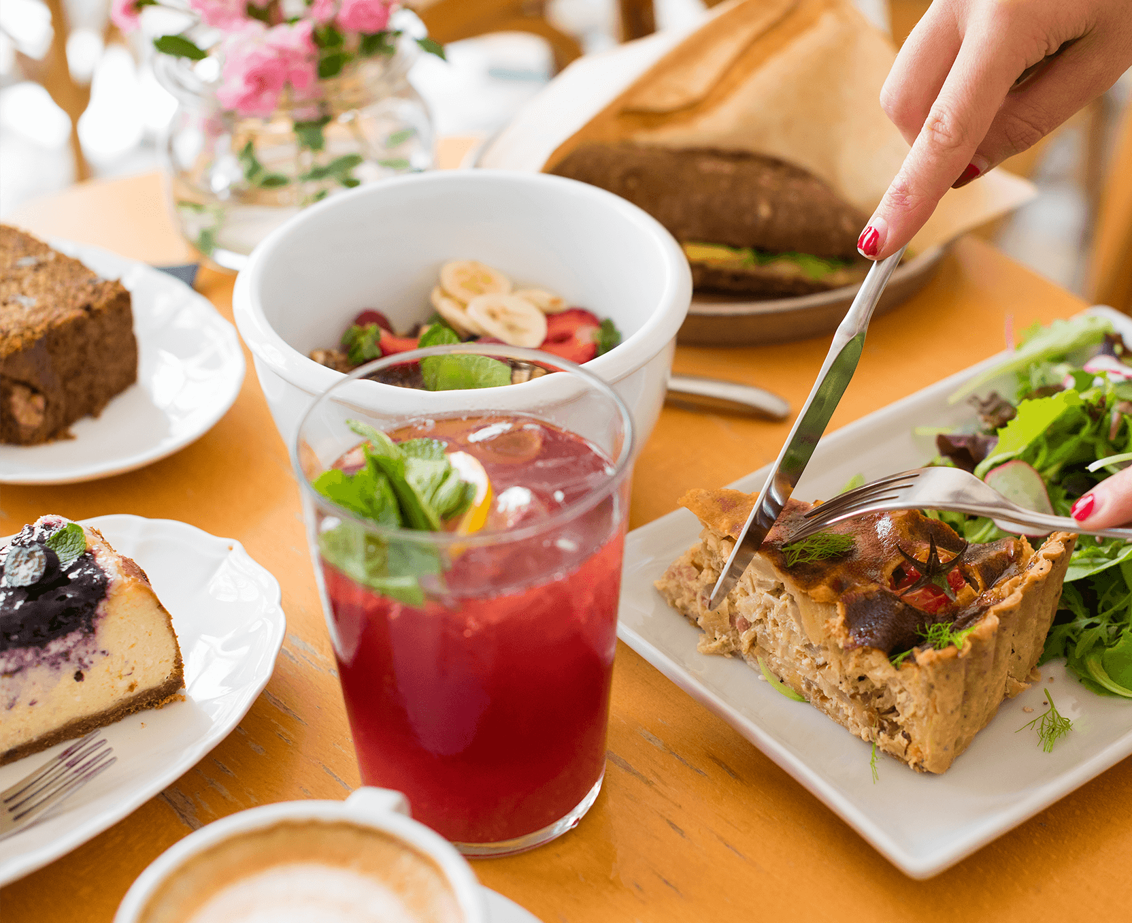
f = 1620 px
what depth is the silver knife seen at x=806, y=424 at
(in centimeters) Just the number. 46.7
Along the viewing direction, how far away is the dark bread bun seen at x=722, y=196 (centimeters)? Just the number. 67.3
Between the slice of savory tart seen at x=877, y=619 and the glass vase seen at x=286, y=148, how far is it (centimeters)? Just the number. 34.2
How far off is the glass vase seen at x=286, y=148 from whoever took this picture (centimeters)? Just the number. 66.3
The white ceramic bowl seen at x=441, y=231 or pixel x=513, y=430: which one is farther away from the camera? white ceramic bowl seen at x=441, y=231
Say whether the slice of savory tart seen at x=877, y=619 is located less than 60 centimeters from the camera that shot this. yes
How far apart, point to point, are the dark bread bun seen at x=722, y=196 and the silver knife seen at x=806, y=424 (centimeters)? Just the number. 22.9
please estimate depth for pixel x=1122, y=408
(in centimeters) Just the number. 55.1
